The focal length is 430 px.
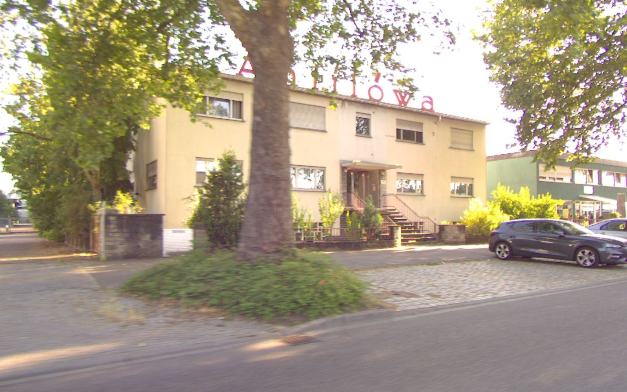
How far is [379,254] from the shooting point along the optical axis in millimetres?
16333

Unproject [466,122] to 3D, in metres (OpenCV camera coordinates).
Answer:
(10.73, -4.93, 31.31)

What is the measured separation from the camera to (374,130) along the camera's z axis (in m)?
26.4

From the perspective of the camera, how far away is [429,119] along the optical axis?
29240 mm

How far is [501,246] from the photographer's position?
15.9 m

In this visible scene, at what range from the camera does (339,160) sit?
979 inches

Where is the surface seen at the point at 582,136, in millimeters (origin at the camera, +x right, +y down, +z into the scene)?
(13176, -2800, 22215)

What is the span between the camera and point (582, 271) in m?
12.3

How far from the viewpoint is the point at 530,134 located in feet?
72.4

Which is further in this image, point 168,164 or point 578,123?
point 578,123

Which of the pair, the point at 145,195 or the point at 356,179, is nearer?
the point at 145,195

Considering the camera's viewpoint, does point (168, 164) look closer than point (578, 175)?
Yes

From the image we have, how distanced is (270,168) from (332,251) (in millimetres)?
10429

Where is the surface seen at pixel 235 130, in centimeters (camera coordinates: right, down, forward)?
(-387, -308, 2123)

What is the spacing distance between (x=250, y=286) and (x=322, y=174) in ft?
57.2

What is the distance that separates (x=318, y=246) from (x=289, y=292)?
11.1 m

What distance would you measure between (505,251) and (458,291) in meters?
7.33

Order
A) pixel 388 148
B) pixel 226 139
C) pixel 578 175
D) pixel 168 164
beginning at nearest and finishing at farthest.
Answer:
pixel 168 164 → pixel 226 139 → pixel 388 148 → pixel 578 175

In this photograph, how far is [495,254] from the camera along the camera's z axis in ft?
52.2

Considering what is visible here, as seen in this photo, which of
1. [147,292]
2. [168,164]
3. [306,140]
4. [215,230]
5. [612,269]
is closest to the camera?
[147,292]

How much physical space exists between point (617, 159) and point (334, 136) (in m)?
33.5

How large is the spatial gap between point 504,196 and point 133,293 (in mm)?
25345

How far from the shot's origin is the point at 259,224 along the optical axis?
306 inches
